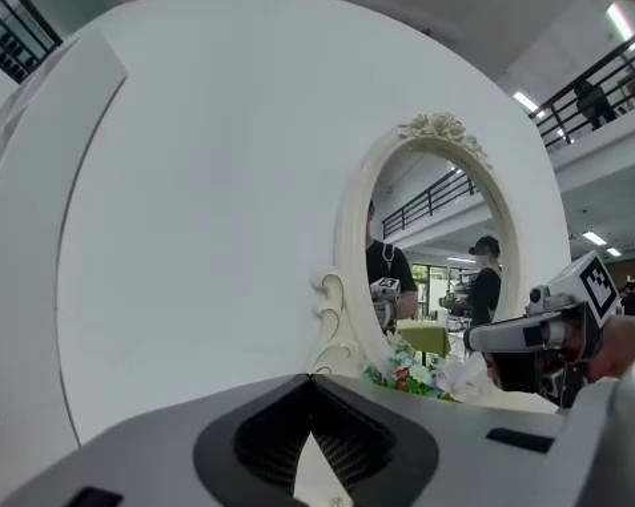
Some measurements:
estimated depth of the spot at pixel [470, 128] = 0.477 meters
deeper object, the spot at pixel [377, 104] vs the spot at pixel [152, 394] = the spot at pixel [377, 104]
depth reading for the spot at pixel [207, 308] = 0.360 meters
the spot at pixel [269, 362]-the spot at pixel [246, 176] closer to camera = the spot at pixel [269, 362]
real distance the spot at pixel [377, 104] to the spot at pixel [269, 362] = 0.661 meters
